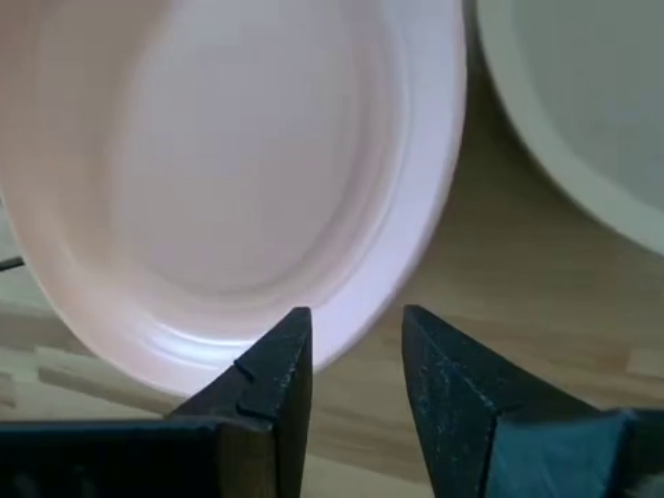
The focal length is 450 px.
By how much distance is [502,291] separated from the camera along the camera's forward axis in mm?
182

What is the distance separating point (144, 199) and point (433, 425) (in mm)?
157

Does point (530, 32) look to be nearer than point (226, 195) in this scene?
Yes

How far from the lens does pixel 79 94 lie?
0.625 feet

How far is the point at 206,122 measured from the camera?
0.186m

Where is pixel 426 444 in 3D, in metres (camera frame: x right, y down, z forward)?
(0.018, 0.038, 0.088)

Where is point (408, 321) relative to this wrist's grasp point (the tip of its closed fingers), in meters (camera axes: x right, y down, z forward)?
(0.010, -0.003, -0.011)

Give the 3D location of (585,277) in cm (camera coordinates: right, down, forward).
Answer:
(9.6, 1.1, 17.2)

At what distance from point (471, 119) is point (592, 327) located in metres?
0.093

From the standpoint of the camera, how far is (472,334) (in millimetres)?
189

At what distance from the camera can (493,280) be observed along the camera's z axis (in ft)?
0.596

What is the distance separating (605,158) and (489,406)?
11.6 cm

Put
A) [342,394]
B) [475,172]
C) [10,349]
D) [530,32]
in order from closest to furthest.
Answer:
[530,32]
[475,172]
[342,394]
[10,349]

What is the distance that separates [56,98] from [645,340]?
0.258 m

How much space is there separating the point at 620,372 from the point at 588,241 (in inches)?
2.13

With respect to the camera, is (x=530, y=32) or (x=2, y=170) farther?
(x=2, y=170)

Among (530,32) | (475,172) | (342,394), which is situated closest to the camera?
(530,32)

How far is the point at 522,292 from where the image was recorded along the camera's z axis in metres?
0.180

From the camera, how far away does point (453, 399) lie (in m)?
0.075

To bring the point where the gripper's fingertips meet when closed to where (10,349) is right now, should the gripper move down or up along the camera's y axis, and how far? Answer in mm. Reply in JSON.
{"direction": "down", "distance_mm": 93}

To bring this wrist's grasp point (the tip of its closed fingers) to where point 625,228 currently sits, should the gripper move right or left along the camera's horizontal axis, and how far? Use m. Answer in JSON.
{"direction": "right", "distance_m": 0.079}

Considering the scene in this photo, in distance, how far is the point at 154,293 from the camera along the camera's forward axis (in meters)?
0.186

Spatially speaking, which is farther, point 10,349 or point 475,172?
point 10,349

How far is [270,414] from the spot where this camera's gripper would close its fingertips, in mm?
53

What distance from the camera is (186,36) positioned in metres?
0.187

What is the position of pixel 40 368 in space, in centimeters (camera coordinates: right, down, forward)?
(-31.7, 13.0, 47.2)
